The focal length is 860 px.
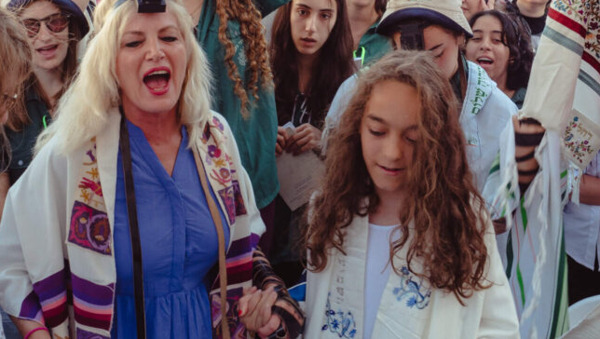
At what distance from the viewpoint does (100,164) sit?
2446mm

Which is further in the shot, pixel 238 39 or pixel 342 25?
pixel 342 25

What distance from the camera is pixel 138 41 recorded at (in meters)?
2.57

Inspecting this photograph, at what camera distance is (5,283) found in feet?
7.91

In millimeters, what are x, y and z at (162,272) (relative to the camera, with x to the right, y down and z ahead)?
(-391, 292, 2453)

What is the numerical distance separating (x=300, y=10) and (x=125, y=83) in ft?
5.00

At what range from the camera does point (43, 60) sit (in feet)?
10.7

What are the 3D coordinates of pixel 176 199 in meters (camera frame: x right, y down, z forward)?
(-0.36, 0.09, 2.49)

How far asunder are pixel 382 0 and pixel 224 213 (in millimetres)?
2650

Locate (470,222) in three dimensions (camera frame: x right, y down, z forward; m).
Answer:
(0.49, 0.15, 2.48)

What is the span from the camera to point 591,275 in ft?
13.3

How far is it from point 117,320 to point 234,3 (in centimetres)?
142

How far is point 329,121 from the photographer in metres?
3.31

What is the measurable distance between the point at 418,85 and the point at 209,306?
912 mm

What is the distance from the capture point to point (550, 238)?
275 cm

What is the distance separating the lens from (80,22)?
3.39m

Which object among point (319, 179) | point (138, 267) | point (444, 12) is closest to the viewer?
point (138, 267)

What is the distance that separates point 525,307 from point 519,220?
0.29 metres

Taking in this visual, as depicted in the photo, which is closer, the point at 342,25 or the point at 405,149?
the point at 405,149

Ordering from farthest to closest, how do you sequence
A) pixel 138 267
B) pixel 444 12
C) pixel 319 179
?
pixel 444 12 → pixel 319 179 → pixel 138 267

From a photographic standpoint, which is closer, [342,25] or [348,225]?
[348,225]

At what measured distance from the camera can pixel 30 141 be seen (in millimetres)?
3076

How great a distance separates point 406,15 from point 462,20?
0.24 metres
